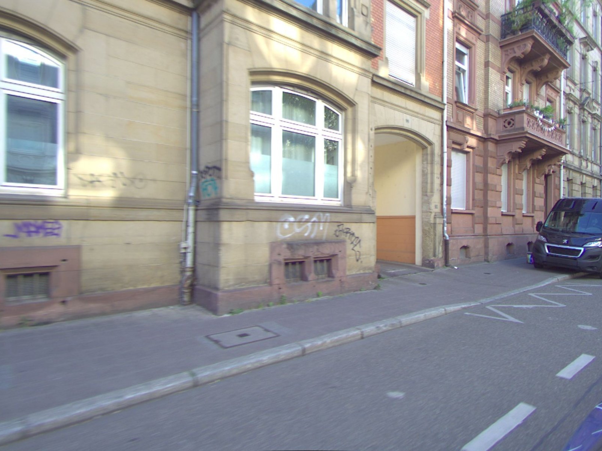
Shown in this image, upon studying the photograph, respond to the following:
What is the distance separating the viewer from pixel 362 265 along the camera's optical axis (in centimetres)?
795

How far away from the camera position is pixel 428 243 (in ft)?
38.7

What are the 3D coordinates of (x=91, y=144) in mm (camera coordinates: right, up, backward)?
(-3137, 1179, -5650)

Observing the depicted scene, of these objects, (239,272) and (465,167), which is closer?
(239,272)

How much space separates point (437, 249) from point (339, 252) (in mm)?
5582

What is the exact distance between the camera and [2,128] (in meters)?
5.24

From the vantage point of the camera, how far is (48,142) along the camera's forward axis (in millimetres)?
5600

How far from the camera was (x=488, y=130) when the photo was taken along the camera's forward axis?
45.3 ft

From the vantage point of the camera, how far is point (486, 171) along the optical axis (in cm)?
1389

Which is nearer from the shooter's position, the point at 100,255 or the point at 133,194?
the point at 100,255

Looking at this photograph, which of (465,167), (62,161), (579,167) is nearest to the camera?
(62,161)

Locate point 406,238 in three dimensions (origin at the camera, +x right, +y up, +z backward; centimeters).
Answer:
(361, -43, -1276)

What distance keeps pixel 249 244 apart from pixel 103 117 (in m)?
2.92

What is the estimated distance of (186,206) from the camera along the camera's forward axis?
647 cm

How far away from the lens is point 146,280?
241 inches

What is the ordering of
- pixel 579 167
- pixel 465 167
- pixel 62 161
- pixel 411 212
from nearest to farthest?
pixel 62 161 < pixel 411 212 < pixel 465 167 < pixel 579 167

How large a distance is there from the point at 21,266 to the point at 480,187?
535 inches

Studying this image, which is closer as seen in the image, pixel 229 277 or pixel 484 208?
pixel 229 277

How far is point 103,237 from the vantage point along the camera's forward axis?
225 inches

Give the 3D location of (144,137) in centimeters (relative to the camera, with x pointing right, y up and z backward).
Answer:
(-256, 139, -614)

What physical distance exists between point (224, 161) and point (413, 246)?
27.6 ft

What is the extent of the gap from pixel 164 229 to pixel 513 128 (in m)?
13.1

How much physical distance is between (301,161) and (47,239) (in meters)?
4.43
